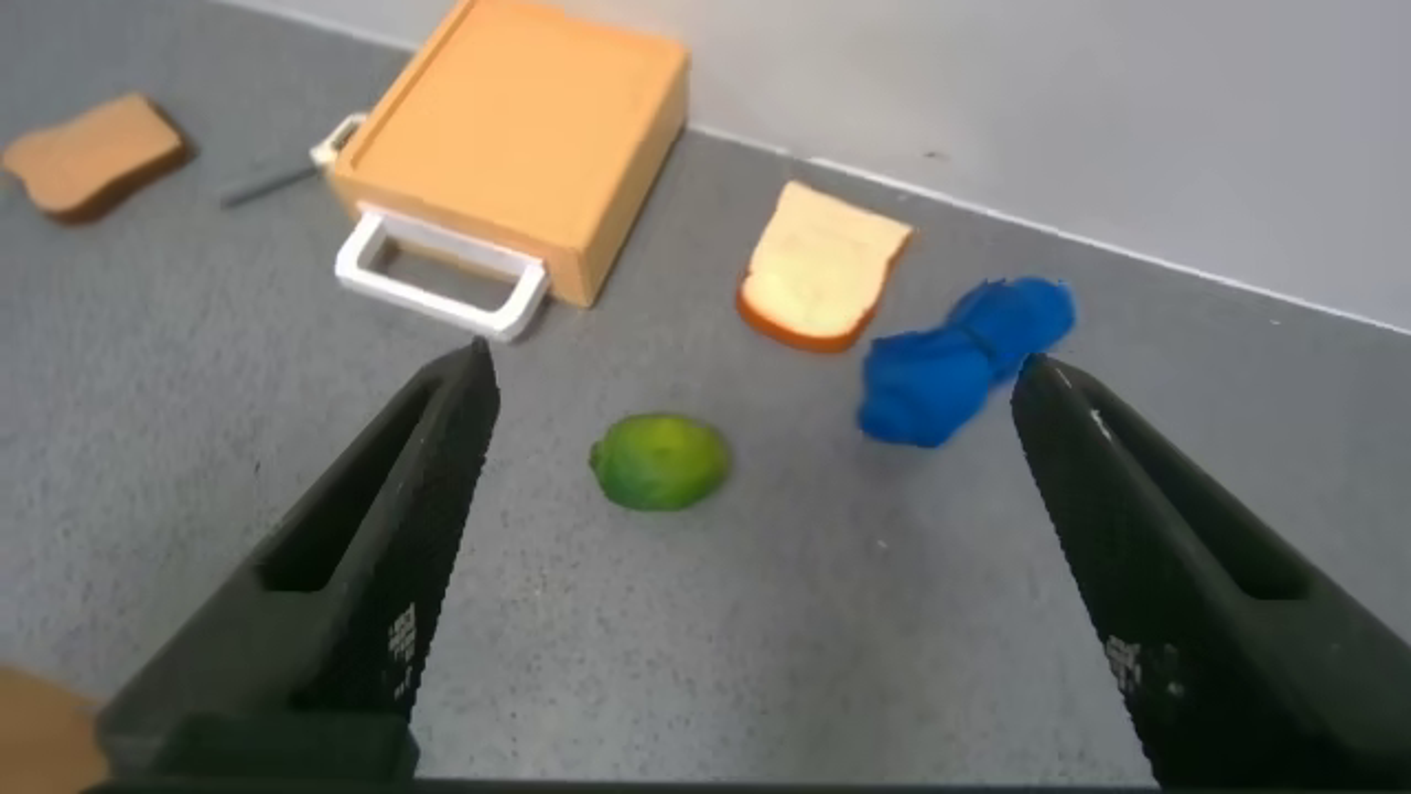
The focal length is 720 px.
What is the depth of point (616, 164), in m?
0.509
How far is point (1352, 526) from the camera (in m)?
0.487
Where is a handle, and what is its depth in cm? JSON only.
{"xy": [384, 223], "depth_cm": 52.4}
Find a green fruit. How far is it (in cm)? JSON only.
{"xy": [658, 459], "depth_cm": 43.3}
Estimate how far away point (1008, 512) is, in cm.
48.5
